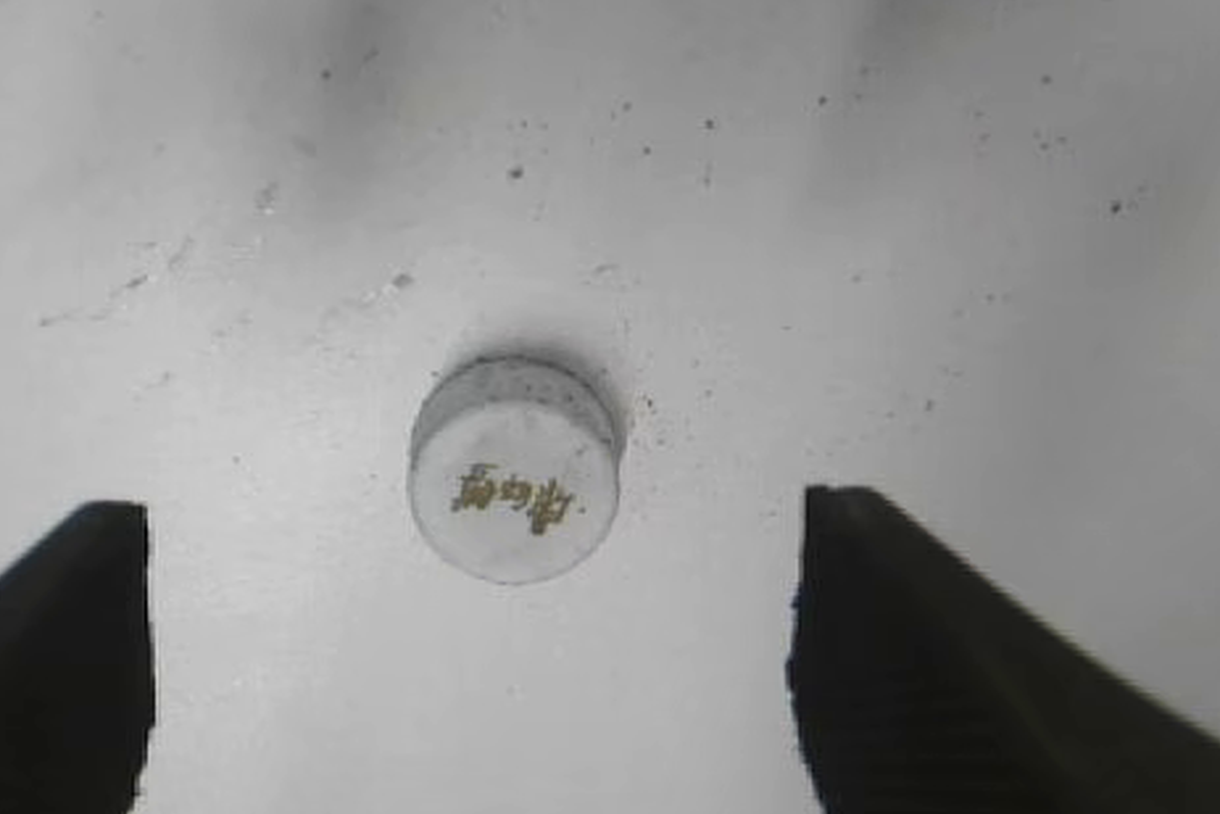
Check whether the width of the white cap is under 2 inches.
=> Yes.
